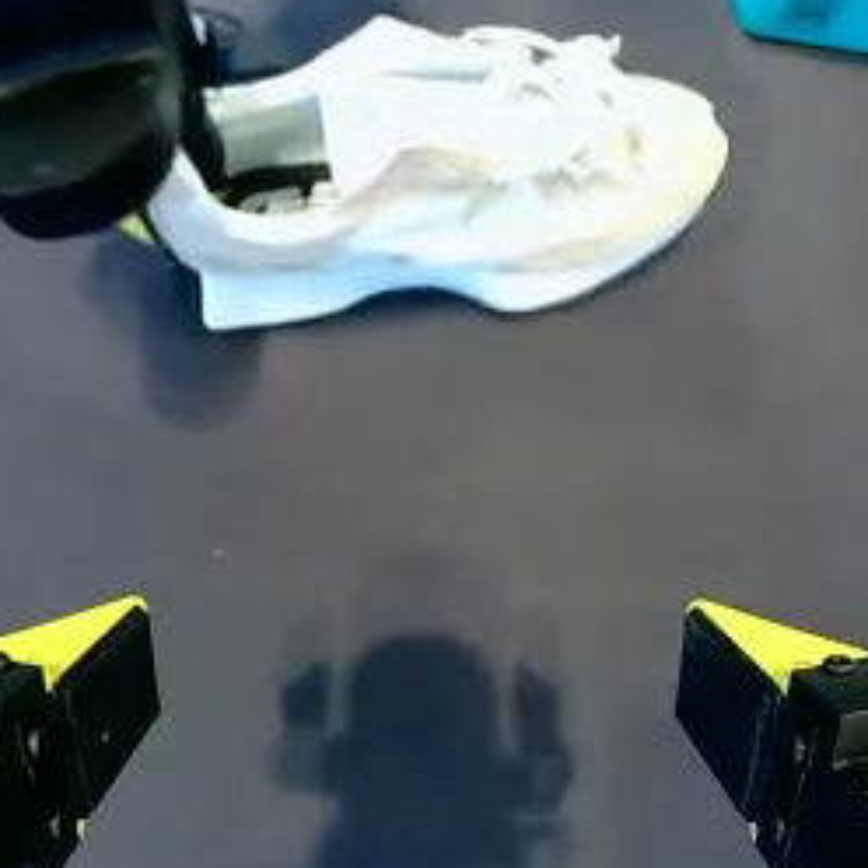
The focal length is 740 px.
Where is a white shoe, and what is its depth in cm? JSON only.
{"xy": [491, 166], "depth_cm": 30.6}
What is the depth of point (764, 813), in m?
0.074
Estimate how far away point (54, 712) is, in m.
0.078
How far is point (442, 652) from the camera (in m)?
0.323
